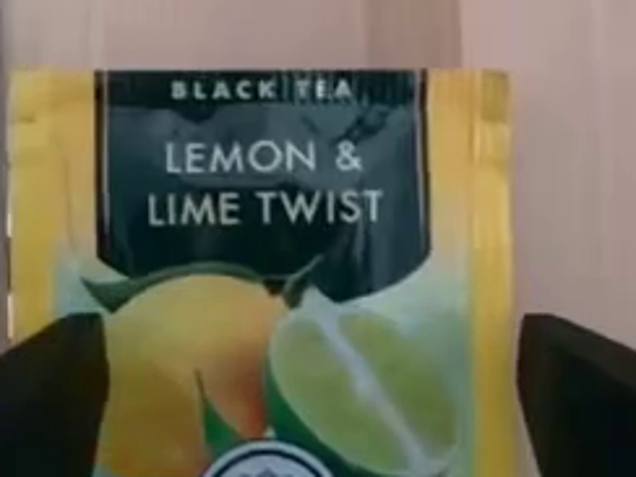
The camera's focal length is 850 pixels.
point (436, 392) depth - 11 centimeters
depth of the yellow-green lemon sachet seen at (267, 368) - 10 centimeters
lens-to-point (238, 11) distance - 10 centimeters
